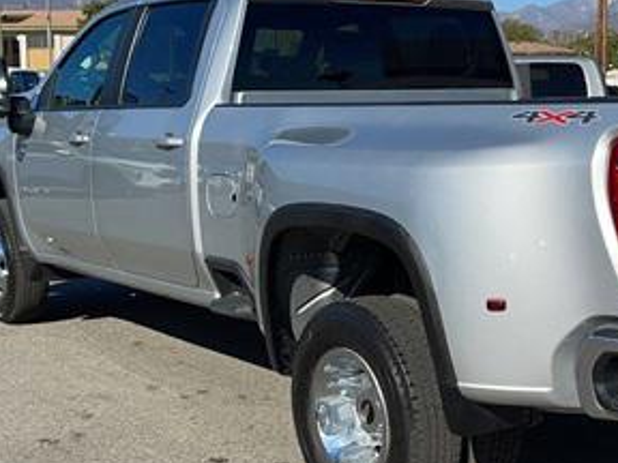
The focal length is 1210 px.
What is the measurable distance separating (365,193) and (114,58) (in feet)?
8.79

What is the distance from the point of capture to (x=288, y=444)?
17.6 feet

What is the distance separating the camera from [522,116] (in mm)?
3678

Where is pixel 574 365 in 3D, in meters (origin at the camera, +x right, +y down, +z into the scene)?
(0.79, 0.40, 3.54)

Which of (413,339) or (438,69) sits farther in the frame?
(438,69)

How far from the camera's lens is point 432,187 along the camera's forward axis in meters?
3.82

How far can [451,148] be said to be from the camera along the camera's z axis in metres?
3.81

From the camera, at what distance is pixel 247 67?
218 inches

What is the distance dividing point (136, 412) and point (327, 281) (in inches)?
64.8

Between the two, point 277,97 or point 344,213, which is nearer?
point 344,213

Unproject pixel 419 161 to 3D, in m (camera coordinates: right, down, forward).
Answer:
(0.36, -0.23, 3.90)

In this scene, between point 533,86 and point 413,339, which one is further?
point 533,86

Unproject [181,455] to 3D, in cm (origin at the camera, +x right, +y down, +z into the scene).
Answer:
(-55, 97, 529)

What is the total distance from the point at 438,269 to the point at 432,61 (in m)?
2.51

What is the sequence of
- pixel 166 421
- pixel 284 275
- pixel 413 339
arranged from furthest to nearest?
1. pixel 166 421
2. pixel 284 275
3. pixel 413 339

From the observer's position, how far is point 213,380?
6.50 metres

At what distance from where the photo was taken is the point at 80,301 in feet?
28.9

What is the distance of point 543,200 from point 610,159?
0.24 metres

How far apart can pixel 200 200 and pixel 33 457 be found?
52.1 inches

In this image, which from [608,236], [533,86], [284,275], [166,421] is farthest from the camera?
[533,86]

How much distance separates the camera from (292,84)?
5.65 metres

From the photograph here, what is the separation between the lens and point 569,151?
3.45 meters

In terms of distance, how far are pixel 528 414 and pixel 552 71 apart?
420 centimetres
